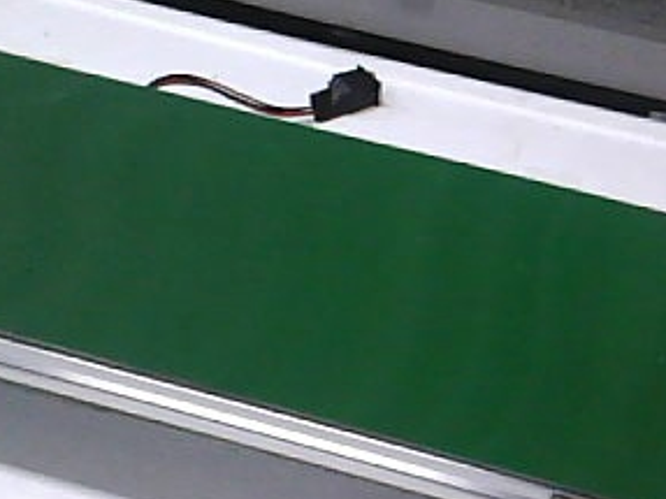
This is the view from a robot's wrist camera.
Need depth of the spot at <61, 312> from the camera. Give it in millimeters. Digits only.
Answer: 390
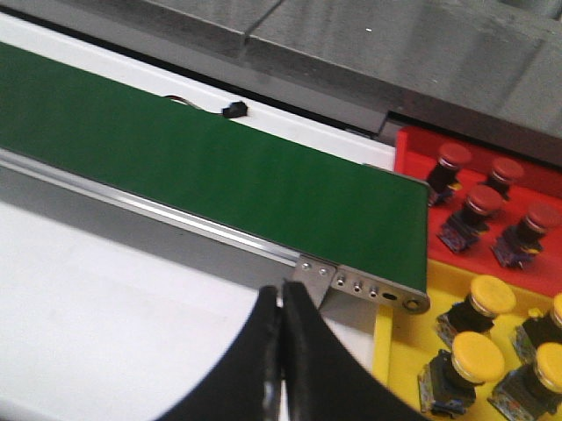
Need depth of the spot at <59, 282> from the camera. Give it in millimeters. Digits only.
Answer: 374
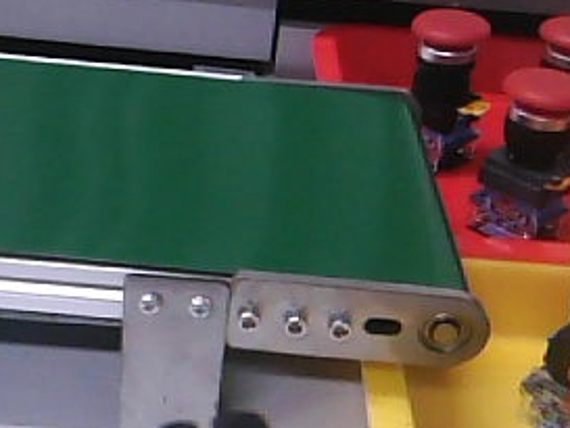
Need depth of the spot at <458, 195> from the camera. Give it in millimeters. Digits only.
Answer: 519
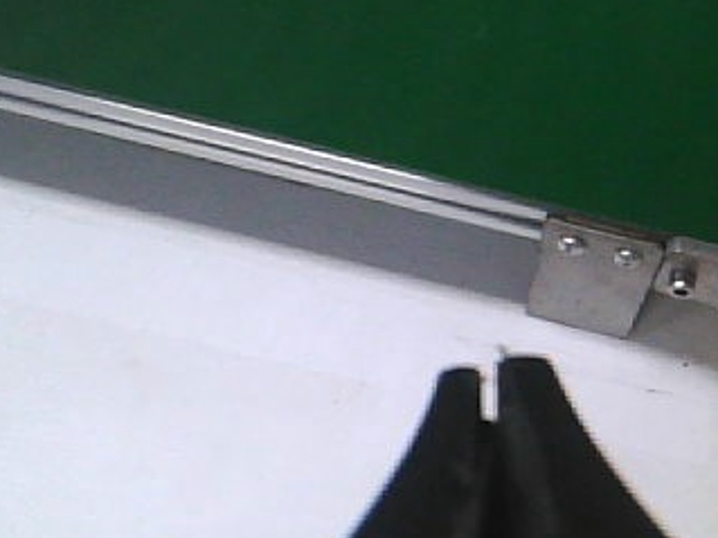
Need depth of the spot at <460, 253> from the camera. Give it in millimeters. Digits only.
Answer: 364
